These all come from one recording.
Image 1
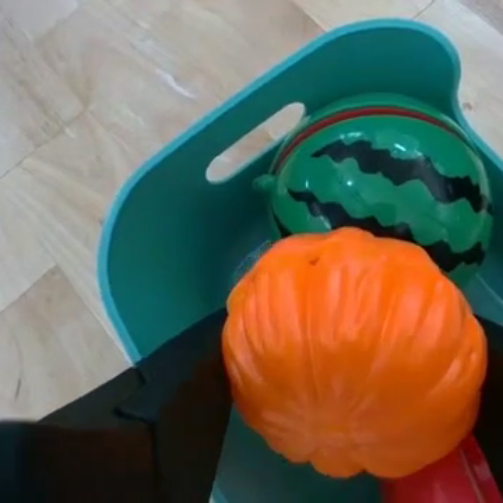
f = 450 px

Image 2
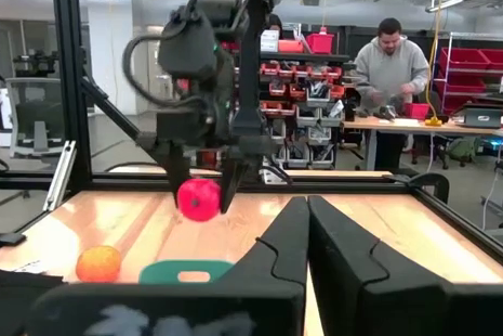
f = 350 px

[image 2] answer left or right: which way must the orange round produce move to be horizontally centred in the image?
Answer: right
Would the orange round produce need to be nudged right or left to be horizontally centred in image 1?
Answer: left
